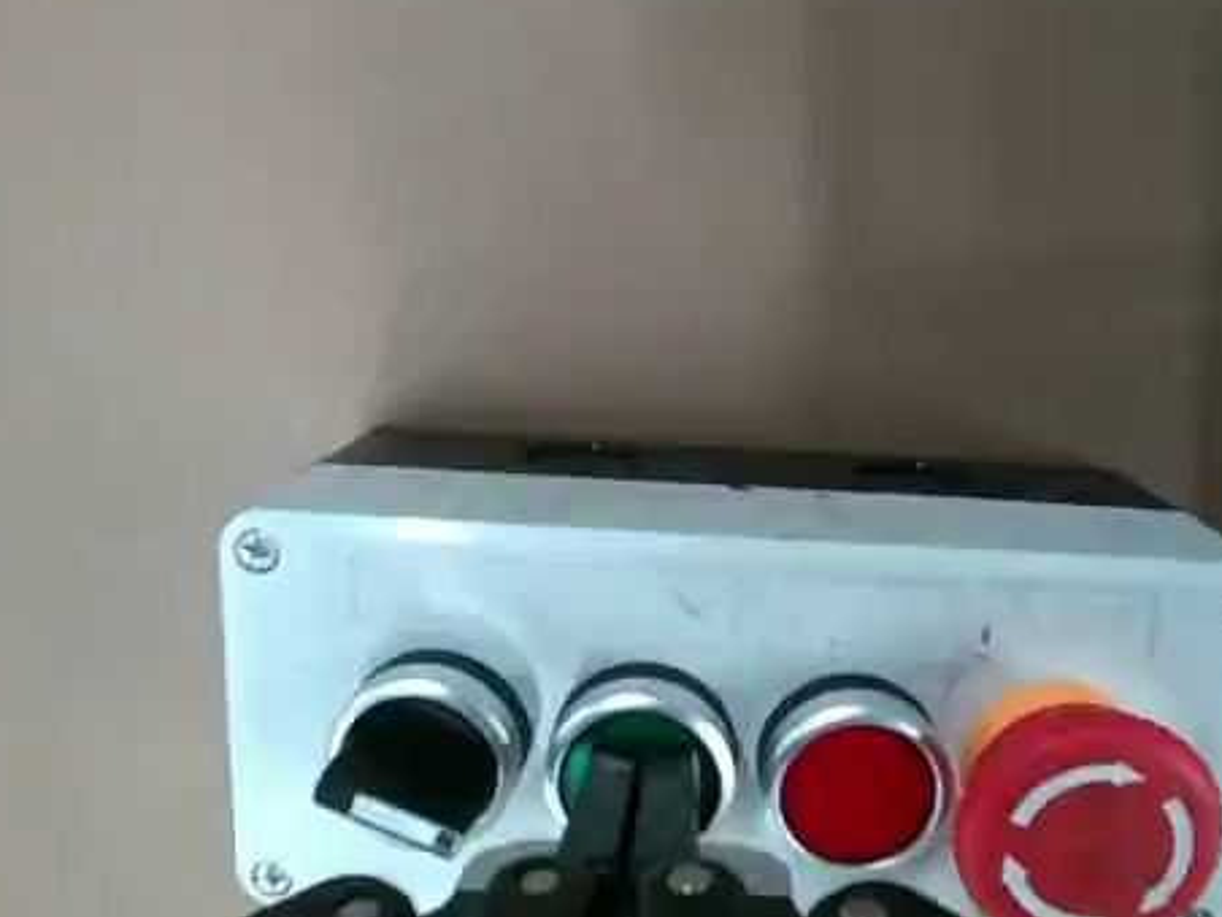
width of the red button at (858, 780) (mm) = 23
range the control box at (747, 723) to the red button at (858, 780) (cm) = 1.9
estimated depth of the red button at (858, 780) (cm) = 15.8
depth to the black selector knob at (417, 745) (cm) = 15.5
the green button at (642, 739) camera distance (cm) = 15.8
